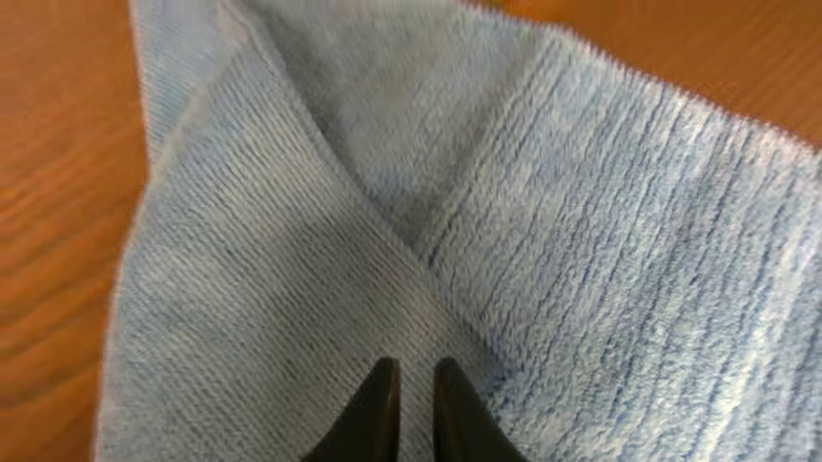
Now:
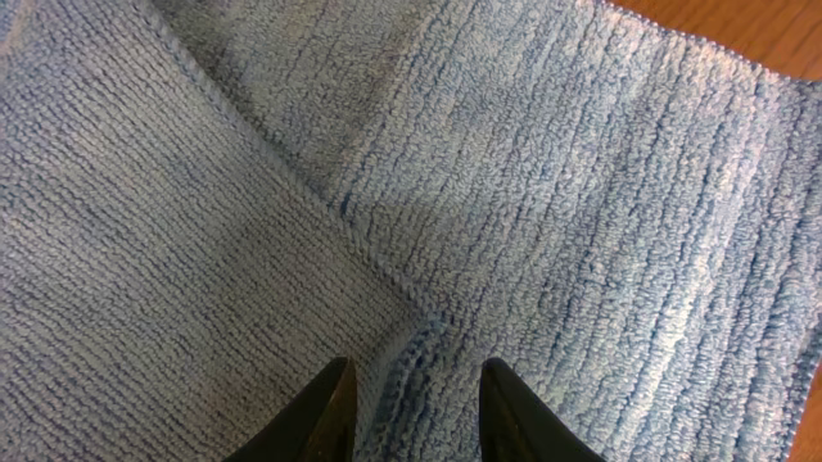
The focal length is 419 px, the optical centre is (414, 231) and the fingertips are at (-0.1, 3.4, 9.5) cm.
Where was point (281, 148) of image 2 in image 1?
[378, 203]
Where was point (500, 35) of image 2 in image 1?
[574, 113]
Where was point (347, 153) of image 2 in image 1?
[436, 212]
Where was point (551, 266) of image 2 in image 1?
[614, 325]
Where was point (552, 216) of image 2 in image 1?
[617, 279]
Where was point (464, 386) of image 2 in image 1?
[530, 430]
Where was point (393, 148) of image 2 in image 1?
[477, 210]
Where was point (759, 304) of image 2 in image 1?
[819, 379]
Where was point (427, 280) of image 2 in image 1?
[500, 329]
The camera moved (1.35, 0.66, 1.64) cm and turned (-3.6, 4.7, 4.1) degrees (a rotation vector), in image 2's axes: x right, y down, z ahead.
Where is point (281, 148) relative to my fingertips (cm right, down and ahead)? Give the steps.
Same point in image 1: (378, 203)
Lens distortion: small
Corrected for the turn = (378, 203) rotated by (3.6, -4.7, -4.1) degrees = (340, 180)
Parallax in x = 340 − 281 = 59 px
Pixels from centre = 340 − 414 = -74 px
Depth = (focal length × move right − pixels from centre × move ahead) ÷ parallax = (419 × 1.35 − (-74) × 1.64) ÷ 59 = (565.65 − (-121.36)) ÷ 59 = 687.01 ÷ 59 = 11.6 cm
Right of the camera = (x − centre x) × depth ÷ focal length = (281 − 414) × 11.6 ÷ 419 = -3.7 cm
Down from the camera = (y − centre y) × depth ÷ focal length = (148 − 231) × 11.6 ÷ 419 = -2.3 cm
Offset = (right, down, depth) − fingertips = (-3.7, -2.3, 11.6) − (-0.1, 3.4, 9.5) = (-3.6, -5.7, 2.1) cm
Between the fingers? no
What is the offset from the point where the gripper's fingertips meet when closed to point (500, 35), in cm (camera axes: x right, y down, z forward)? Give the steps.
Same point in image 1: (574, 113)
Lens distortion: small
Corrected for the turn = (574, 113) rotated by (3.6, -4.7, -4.1) degrees = (529, 78)
Parallax in y = 78 − 35 = 43 px
Pixels from centre = 78 − 231 = -153 px
Depth = (focal length × move down − pixels from centre × move ahead) ÷ parallax = (419 × 0.66 − (-153) × 1.64) ÷ 43 = (276.54 − (-250.92)) ÷ 43 = 527.46 ÷ 43 = 12.3 cm
Right of the camera = (x − centre x) × depth ÷ focal length = (500 − 414) × 12.3 ÷ 419 = 2.5 cm
Down from the camera = (y − centre y) × depth ÷ focal length = (35 − 231) × 12.3 ÷ 419 = -5.8 cm
Offset = (right, down, depth) − fingertips = (2.5, -5.8, 12.3) − (-0.1, 3.4, 9.5) = (2.6, -9.2, 2.8) cm
Between the fingers? no
